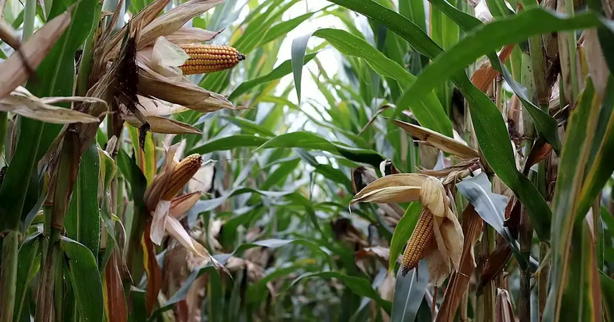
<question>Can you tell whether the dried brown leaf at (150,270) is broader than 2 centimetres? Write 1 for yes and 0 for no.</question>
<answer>1</answer>
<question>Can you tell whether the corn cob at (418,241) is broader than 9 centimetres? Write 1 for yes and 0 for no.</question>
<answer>0</answer>
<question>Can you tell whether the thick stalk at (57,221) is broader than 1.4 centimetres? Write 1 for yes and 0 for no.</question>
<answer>1</answer>
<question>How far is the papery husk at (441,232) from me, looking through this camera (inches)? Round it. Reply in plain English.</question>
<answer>Seen from the camera, the papery husk at (441,232) lies at a depth of 58 inches.</answer>
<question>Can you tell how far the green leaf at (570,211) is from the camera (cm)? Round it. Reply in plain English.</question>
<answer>The camera is separated from the green leaf at (570,211) by 113 centimetres.</answer>
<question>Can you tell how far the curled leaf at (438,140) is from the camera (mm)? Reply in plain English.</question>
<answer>Seen from the camera, the curled leaf at (438,140) lies at a depth of 1559 millimetres.</answer>
